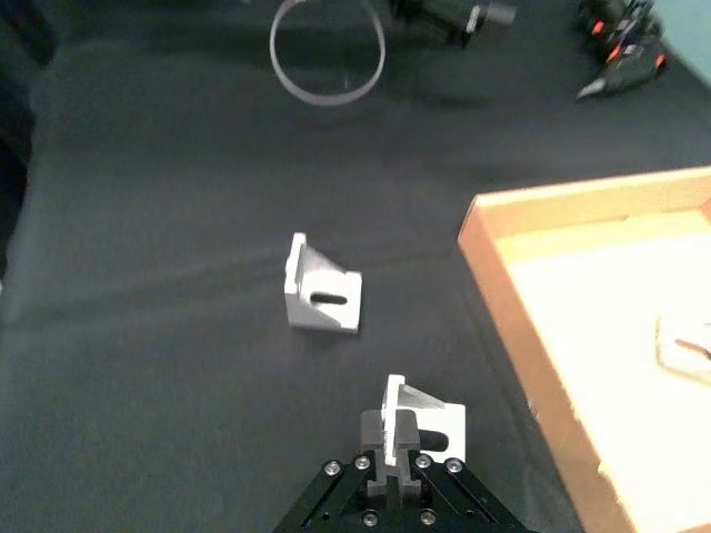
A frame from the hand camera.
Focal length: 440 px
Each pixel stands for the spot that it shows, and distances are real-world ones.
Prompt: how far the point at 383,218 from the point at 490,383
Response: 12.7 cm

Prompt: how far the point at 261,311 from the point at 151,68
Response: 25.7 cm

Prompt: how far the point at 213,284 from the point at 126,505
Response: 11.9 cm

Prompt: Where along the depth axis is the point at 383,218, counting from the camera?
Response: 29.9 cm

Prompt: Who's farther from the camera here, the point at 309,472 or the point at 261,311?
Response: the point at 261,311

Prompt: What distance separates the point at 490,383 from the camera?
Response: 24.0 cm

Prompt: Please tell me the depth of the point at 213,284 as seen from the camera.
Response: 26.0 cm

